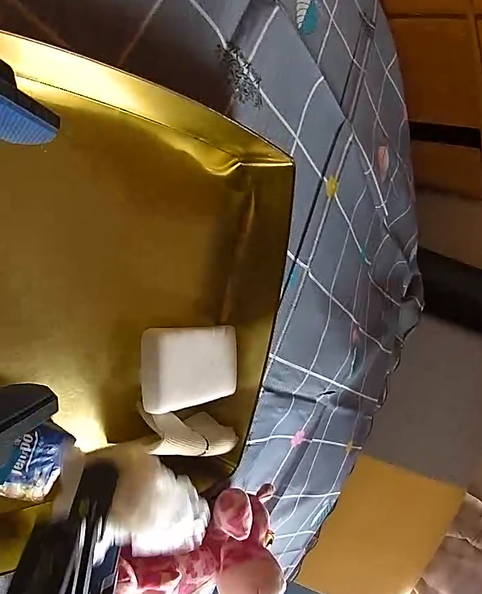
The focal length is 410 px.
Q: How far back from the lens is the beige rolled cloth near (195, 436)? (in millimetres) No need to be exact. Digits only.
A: 297
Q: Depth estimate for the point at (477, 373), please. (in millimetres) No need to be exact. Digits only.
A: 913
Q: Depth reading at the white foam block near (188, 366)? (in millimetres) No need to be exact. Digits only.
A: 284
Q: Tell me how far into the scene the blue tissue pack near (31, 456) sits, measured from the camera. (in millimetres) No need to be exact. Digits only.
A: 194
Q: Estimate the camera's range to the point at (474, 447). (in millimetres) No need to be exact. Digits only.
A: 864
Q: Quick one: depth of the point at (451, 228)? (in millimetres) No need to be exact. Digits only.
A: 1258
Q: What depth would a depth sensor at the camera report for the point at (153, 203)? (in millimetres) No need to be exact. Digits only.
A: 265
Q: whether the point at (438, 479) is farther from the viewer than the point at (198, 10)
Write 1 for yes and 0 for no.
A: 1
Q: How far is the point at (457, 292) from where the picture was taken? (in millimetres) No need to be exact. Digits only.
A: 1024
